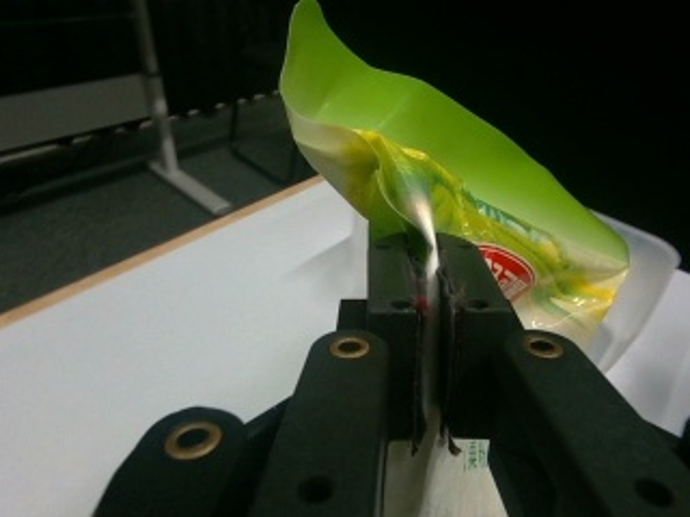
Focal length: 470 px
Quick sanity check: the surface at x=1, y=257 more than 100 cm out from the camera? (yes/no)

yes

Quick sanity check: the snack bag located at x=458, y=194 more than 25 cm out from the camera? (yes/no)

no

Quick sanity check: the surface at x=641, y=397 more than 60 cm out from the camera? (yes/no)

no

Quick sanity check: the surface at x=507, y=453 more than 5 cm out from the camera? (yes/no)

yes

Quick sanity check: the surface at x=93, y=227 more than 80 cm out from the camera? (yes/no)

yes

